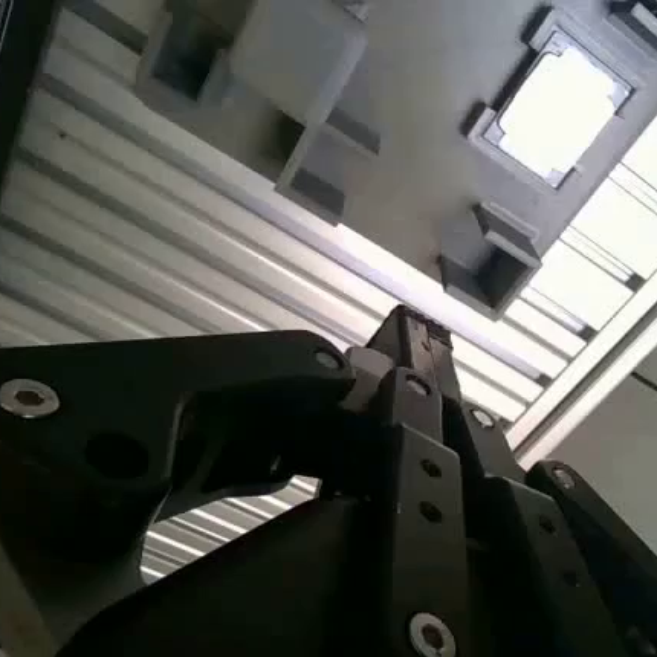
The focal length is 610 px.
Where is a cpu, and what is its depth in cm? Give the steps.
Pixel: (559, 107)
Edge pixels: (522, 83), (593, 138)
Apparent size = √((593 − 522)² + (138 − 83)²) = 90 px
Real size ≈ 4.2 cm
Depth = focal length × real size / apparent size = 610 × 4.2 / 90 = 28.5 cm
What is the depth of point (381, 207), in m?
0.313
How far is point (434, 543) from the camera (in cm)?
7.7
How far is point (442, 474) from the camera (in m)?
0.092
